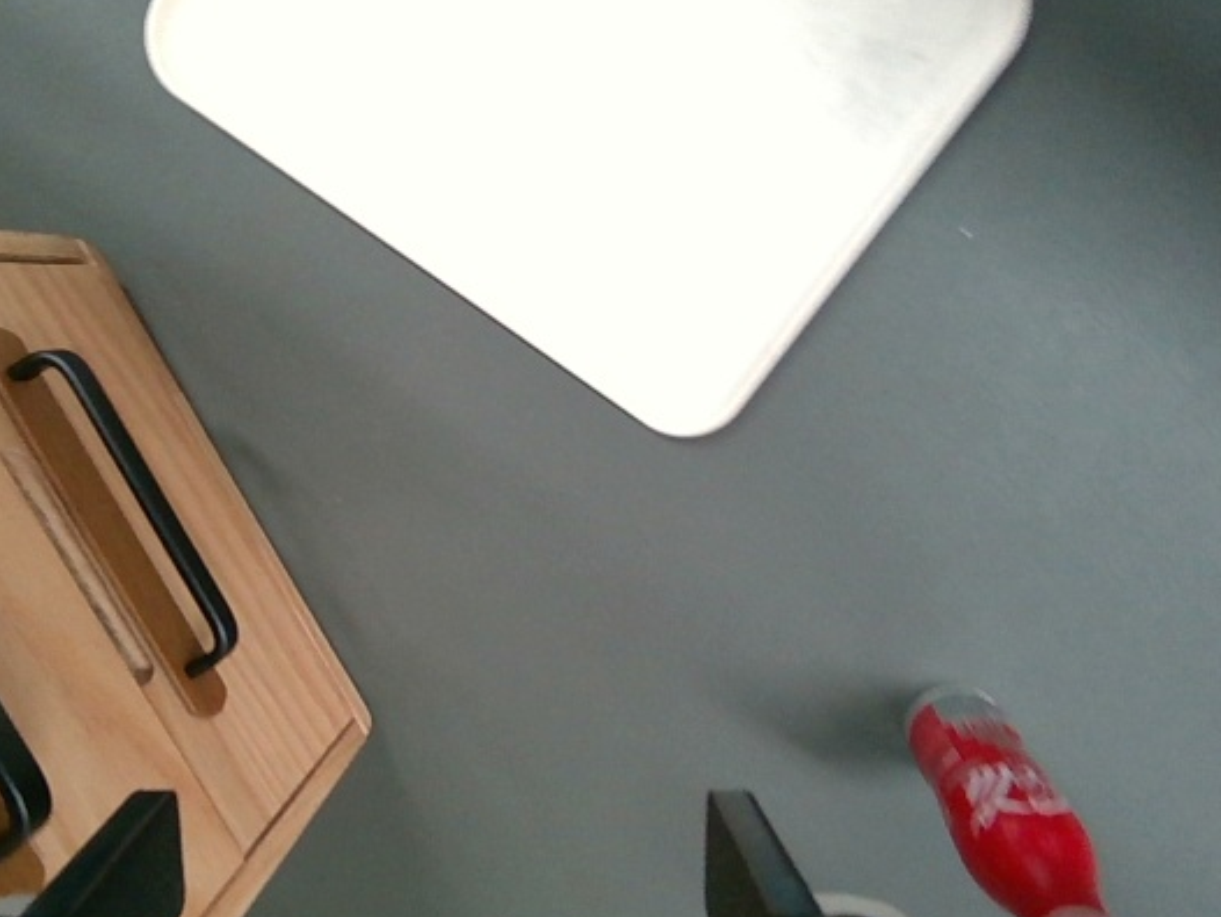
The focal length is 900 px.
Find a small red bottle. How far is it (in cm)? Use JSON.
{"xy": [1008, 820], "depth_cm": 38.8}
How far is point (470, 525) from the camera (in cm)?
52.8
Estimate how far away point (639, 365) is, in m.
0.48
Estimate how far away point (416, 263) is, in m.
0.49
